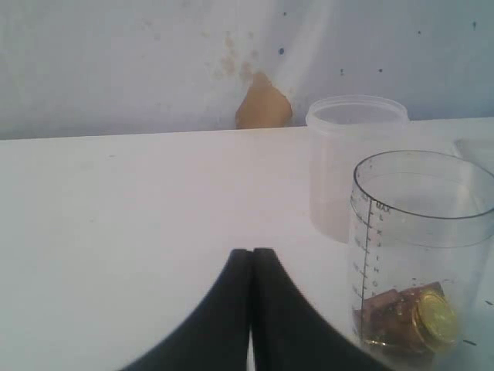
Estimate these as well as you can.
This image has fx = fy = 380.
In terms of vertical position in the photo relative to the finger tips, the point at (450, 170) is further up.
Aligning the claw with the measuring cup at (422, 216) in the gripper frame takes 9.1 centimetres to the right and 2.2 centimetres down.
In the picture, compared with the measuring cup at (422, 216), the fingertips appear lower.
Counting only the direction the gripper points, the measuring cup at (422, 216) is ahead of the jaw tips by 7.7 centimetres.
